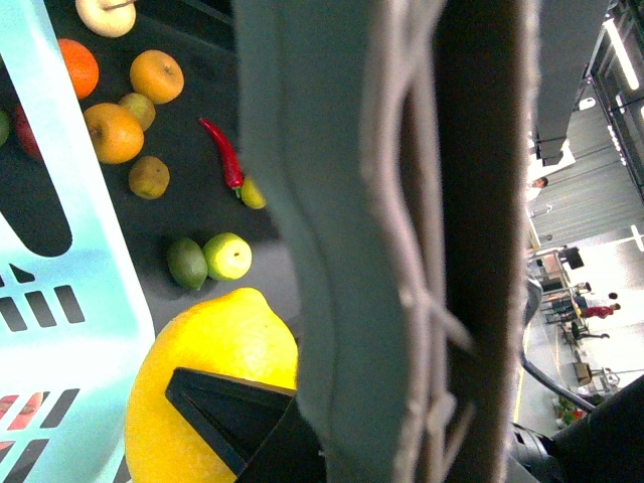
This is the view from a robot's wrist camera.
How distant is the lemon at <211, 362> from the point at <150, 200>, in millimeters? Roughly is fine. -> 526 millimeters
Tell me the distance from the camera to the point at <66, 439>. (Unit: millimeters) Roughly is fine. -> 195 millimeters
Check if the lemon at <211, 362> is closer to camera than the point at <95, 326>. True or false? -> true
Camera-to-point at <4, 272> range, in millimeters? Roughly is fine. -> 224 millimeters
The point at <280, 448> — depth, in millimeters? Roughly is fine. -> 75 millimeters
